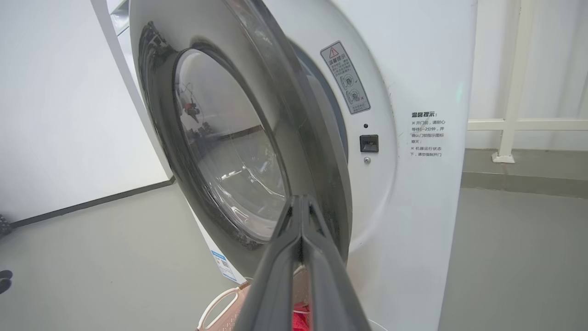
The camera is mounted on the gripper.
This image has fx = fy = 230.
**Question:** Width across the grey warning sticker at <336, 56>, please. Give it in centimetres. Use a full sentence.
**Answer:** The grey warning sticker at <336, 56> has a width of 2.4 cm.

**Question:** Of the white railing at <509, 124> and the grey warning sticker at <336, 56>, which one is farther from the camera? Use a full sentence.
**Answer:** Comparing how far the grey warning sticker at <336, 56> and the white railing at <509, 124> are from the camera, the farther is the white railing.

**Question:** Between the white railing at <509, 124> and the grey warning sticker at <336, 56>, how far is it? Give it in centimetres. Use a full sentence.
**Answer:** In the real scene, the grey warning sticker at <336, 56> and the white railing at <509, 124> are separated by 93.5 cm, point to point.

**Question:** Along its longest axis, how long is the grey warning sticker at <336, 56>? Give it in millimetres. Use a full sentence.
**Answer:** The overall length of the grey warning sticker at <336, 56> works out to 82 mm.

